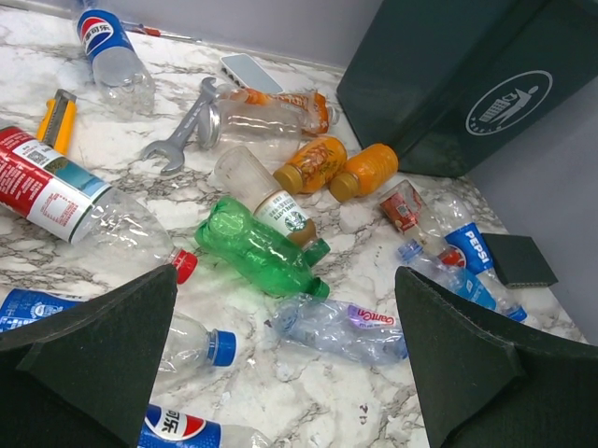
Q: Identify the one closer to the camera: the green bottle located at (266, 259) or the blue cap located at (227, 340).
A: The blue cap.
Q: I'm about to grab the green bottle located at (266, 259). How wide is it?
A: Around 5.8 centimeters.
Q: How long does the green bottle located at (266, 259) measure from end to end?
A: Around 14.7 centimeters.
Q: What's the depth to the blue-capped bottle located at (123, 79)?
A: Around 44.6 centimeters.
